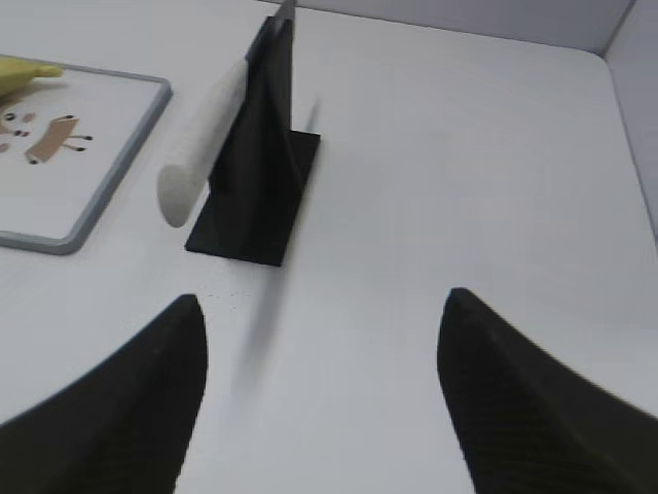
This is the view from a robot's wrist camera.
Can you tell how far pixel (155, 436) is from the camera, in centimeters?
About 8.9 centimeters.

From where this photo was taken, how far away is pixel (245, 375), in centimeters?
About 34.2 centimeters.

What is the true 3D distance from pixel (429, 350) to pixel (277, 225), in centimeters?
About 15.5 centimeters.

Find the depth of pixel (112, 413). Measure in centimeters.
About 7.4 centimeters.

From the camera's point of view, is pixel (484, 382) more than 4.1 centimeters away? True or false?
True.

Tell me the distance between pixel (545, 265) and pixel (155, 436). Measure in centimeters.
About 38.4 centimeters.

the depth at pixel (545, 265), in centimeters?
About 41.3 centimeters.

